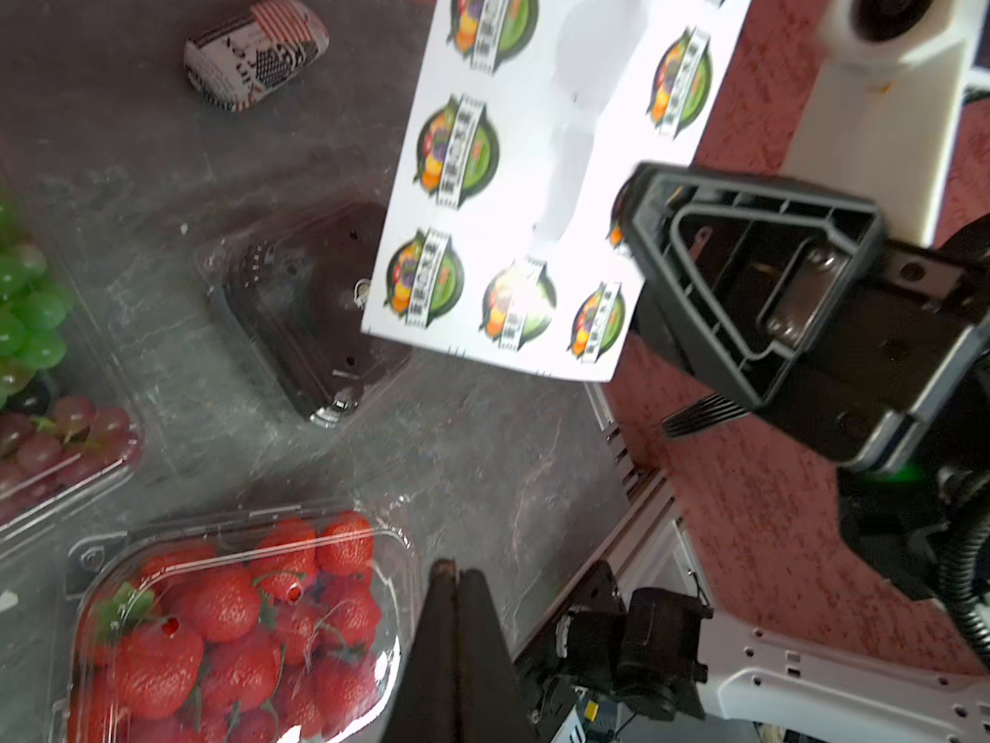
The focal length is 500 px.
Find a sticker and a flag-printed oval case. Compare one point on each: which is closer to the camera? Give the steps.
Sticker: at (459, 152), depth ≈ 11.5 cm
Flag-printed oval case: at (252, 53), depth ≈ 43.2 cm
Compare the depths: 11.5 < 43.2
Closer: sticker
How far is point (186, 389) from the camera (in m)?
0.357
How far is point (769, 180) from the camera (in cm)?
13.9
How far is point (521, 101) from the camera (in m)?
0.114
